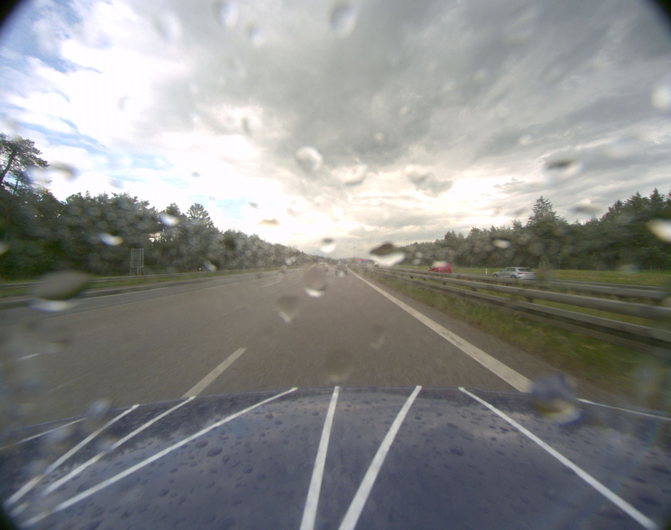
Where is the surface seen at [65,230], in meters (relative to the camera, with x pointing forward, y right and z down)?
(30.14, -33.37, -4.30)

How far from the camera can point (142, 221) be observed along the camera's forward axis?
37.4 m

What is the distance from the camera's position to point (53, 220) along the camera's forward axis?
115 ft

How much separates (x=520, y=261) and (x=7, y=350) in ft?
266

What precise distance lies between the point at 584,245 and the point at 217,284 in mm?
67717

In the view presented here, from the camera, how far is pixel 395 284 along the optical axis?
14657 millimetres

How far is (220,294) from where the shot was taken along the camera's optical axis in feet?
45.7

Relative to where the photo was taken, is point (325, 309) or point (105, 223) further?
point (105, 223)

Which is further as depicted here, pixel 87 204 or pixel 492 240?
pixel 492 240

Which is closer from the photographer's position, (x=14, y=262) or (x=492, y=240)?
(x=14, y=262)

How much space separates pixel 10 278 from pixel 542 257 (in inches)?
3721

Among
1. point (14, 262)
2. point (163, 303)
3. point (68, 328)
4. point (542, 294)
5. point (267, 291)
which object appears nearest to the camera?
point (542, 294)

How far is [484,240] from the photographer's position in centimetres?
7731

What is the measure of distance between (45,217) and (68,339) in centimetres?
4588

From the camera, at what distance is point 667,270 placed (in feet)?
113

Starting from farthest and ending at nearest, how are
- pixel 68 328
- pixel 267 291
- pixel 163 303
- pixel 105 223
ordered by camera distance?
pixel 105 223
pixel 267 291
pixel 163 303
pixel 68 328

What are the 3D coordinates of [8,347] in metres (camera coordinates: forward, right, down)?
(5.35, -7.19, 1.82)

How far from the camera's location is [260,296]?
42.3 feet

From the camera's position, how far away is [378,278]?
2119 cm

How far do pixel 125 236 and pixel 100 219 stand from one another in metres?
5.57

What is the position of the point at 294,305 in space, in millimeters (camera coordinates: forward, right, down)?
(9782, -1689, 1641)

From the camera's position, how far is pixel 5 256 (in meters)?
23.8

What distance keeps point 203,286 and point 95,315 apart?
11363 millimetres
